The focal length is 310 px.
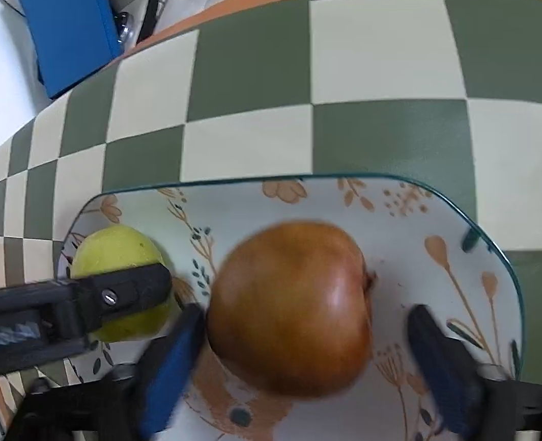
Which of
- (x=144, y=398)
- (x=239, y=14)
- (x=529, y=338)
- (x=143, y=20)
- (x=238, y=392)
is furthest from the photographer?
(x=143, y=20)

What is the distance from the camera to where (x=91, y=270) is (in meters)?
0.134

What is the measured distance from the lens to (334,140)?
0.149 metres

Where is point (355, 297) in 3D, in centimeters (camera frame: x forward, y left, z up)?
(8.9, -2.5, -2.3)

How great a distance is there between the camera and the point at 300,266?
0.090 m

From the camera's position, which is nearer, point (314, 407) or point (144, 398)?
point (144, 398)

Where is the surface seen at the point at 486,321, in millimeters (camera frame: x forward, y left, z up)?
(100, -86, -41)

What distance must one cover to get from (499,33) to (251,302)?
0.605 ft

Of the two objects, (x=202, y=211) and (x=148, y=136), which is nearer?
(x=202, y=211)

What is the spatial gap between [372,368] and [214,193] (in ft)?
0.358

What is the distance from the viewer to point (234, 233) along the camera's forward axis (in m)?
0.152

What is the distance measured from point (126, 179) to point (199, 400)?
0.150 metres

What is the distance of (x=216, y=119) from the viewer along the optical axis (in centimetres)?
17.5

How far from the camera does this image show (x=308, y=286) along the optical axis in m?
0.087

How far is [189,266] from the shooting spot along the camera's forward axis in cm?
16.6

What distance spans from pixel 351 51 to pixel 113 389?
0.179 metres

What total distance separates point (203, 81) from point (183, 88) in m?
0.015

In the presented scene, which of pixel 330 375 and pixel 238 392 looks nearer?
pixel 330 375

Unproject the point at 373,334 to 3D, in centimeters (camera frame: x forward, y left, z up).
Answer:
(12.9, -4.5, -5.1)

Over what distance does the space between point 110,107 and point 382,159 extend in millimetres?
206

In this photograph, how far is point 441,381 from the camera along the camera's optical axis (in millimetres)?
71

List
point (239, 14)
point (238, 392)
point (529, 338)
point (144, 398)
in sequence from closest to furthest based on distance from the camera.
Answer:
point (144, 398), point (529, 338), point (238, 392), point (239, 14)

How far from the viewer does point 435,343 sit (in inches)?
3.10
